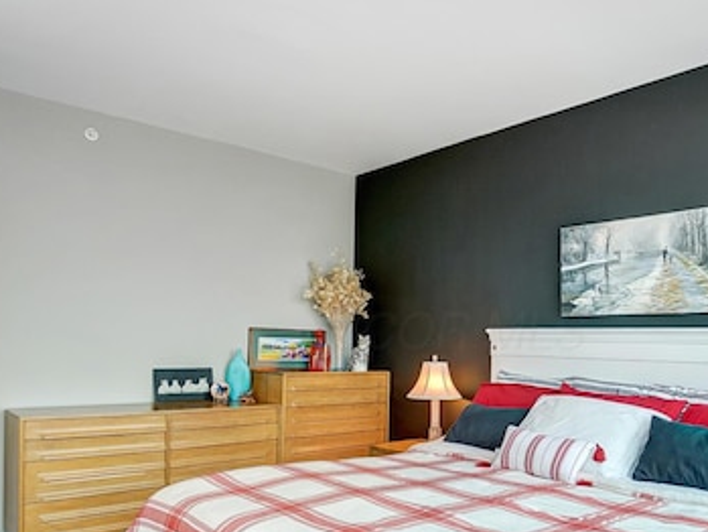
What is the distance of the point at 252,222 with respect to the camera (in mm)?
4736

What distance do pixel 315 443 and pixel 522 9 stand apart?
117 inches

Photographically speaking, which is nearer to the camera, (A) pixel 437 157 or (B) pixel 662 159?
(B) pixel 662 159

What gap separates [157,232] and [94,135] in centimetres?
67

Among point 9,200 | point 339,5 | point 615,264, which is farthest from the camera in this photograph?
point 9,200

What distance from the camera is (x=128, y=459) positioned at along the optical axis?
362 centimetres

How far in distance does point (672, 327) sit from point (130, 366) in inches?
130

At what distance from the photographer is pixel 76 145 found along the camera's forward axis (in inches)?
164

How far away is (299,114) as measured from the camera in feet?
13.2

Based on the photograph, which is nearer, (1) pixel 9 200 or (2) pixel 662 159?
(2) pixel 662 159

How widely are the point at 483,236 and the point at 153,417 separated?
231cm

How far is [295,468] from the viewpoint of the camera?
8.66 feet

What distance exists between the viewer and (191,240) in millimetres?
4479

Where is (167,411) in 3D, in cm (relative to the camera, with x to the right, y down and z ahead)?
(-107, 86, 378)

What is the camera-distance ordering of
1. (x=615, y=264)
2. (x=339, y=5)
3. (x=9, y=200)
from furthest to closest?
(x=9, y=200) → (x=615, y=264) → (x=339, y=5)

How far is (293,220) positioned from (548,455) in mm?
2997

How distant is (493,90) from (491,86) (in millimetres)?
58

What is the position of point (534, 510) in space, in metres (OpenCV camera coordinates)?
(0.60, 0.82, 1.93)

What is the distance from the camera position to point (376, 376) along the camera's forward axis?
15.0ft

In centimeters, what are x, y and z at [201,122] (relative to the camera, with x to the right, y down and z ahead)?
(-94, -90, 431)

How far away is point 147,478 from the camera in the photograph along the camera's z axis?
3651 millimetres

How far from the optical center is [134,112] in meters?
4.20
